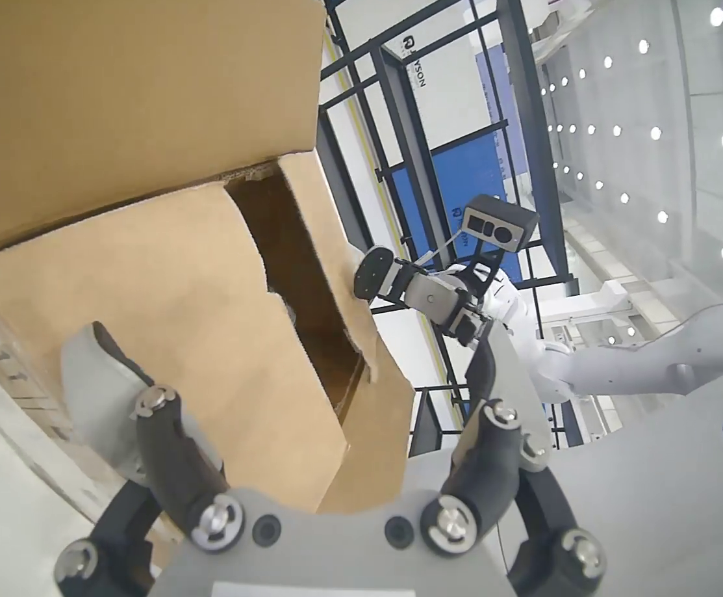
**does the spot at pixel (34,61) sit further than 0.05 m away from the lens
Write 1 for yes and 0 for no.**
1

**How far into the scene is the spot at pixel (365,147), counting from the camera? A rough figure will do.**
293 cm

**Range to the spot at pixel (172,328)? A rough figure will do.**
14 cm

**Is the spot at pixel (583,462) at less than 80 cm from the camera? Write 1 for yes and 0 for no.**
1

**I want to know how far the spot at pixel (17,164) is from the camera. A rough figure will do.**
9 cm

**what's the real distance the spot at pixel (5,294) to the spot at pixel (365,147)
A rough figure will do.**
317 cm

